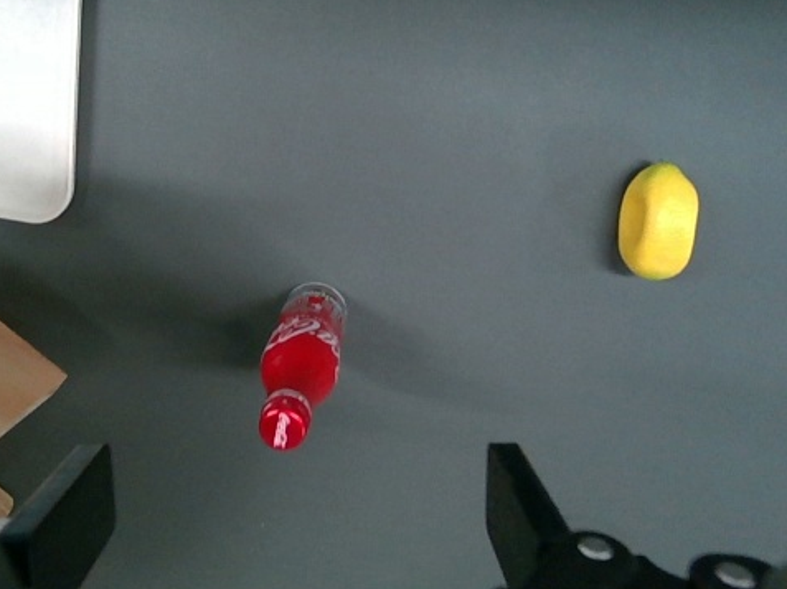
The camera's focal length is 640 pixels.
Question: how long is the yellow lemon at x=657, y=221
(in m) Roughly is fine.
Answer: Based on the photo, the length of the yellow lemon at x=657, y=221 is estimated at 0.09 m.

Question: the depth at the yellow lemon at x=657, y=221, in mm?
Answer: The depth of the yellow lemon at x=657, y=221 is 449 mm.

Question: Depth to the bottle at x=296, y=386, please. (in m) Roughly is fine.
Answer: Along the camera's viewing axis, the bottle at x=296, y=386 is 0.38 m out.

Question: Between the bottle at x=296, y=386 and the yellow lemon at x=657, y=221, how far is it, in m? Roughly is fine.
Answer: Measured in 3D, the distance from the yellow lemon at x=657, y=221 to the bottle at x=296, y=386 is 0.28 m.

